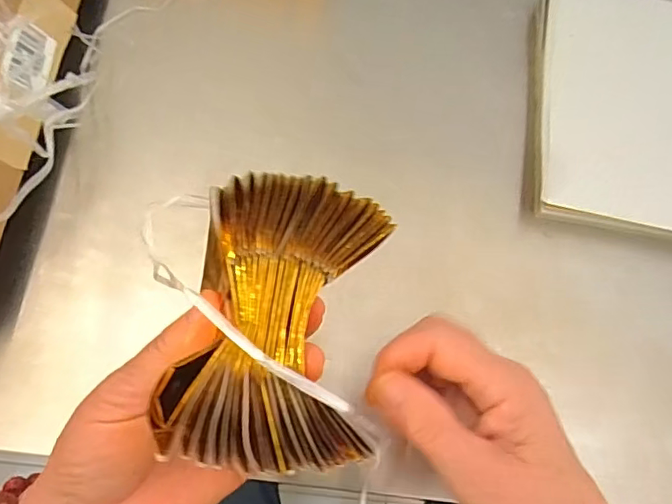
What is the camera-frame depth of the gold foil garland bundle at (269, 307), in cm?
22.2
